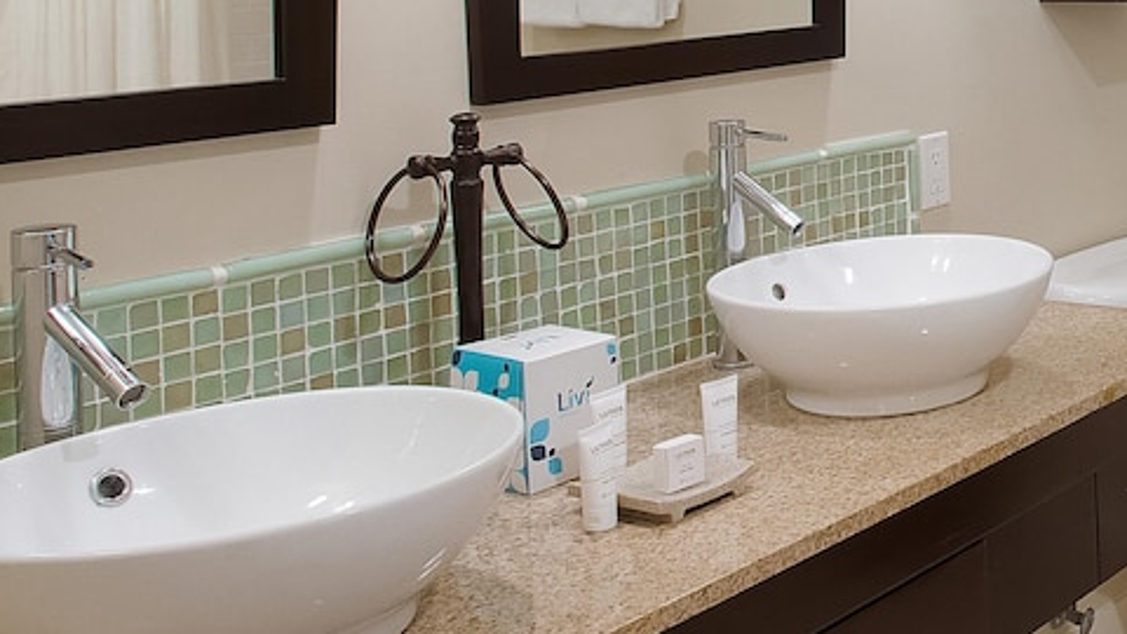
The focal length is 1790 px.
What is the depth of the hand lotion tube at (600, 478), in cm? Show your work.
Edge pixels: (599, 422), (599, 532)
Real size ≈ 9.8 cm
Size in the image = 532 - 422 = 110 px
Depth = focal length * real size / size in the image = 1790 * 9.8 / 110 = 159.5 cm
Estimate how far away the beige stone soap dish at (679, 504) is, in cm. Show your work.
Edge pixels: (617, 484), (746, 484)
Real size ≈ 11.8 cm
Size in the image = 746 - 617 = 129 px
Depth = focal length * real size / size in the image = 1790 * 11.8 / 129 = 163.7 cm
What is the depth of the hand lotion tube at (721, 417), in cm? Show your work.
Edge pixels: (719, 377), (719, 459)
Real size ≈ 7.9 cm
Size in the image = 459 - 377 = 82 px
Depth = focal length * real size / size in the image = 1790 * 7.9 / 82 = 172.5 cm
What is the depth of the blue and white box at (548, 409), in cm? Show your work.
Edge pixels: (449, 379), (621, 379)
Real size ≈ 16.7 cm
Size in the image = 621 - 449 = 172 px
Depth = focal length * real size / size in the image = 1790 * 16.7 / 172 = 173.8 cm
